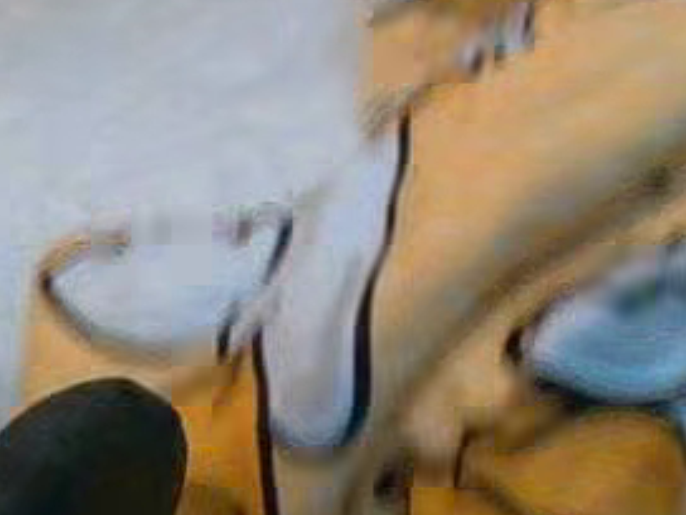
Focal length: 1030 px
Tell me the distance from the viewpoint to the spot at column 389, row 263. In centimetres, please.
37.5 cm
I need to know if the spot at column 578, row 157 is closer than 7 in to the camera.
no
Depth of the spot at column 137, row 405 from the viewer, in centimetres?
9.5 cm
